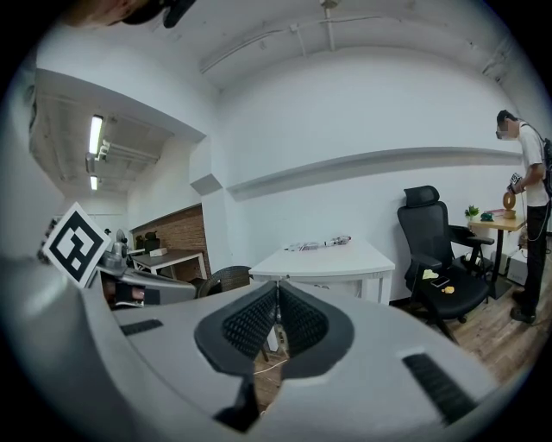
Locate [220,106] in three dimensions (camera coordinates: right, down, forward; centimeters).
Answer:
(-79.8, -158.1, 141.1)

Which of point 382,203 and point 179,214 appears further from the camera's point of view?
point 179,214

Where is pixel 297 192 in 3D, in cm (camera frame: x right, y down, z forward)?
(19.8, -25.5, 125.8)

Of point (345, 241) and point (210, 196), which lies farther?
point (210, 196)

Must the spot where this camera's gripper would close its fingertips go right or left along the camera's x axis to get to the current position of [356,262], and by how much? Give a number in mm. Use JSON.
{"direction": "right", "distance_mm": 442}

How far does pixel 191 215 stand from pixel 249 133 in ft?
5.10

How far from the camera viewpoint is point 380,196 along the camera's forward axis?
972 millimetres

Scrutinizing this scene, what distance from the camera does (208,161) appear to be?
1.25 metres

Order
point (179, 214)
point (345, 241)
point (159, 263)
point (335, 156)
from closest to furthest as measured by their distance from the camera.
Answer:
point (335, 156)
point (345, 241)
point (159, 263)
point (179, 214)

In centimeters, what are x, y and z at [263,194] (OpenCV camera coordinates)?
(-14.7, -26.2, 139.1)

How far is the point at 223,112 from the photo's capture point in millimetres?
1384

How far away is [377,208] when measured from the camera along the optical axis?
3.248 ft

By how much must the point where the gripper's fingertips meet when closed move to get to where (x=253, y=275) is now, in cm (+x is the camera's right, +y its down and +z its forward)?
(-14.2, 30.3, 66.2)

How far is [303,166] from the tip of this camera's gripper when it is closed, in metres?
1.12

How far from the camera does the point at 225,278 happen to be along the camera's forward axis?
1.06 m

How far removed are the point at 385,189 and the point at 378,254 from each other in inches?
26.13

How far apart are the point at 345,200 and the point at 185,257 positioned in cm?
198.6

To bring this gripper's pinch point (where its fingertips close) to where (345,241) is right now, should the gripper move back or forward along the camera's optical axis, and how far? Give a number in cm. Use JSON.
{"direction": "forward", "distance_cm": 92.6}

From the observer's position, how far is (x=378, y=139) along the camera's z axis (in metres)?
0.82

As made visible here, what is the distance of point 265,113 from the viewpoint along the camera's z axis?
1.17 metres

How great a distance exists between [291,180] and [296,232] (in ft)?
1.71

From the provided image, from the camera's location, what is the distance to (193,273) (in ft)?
6.38

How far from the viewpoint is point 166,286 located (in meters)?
0.12

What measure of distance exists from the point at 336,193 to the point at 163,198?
9.720ft

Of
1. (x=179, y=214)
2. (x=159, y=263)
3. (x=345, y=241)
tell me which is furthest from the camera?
(x=179, y=214)

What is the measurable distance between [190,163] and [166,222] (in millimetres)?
1720

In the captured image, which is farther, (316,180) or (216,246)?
(216,246)
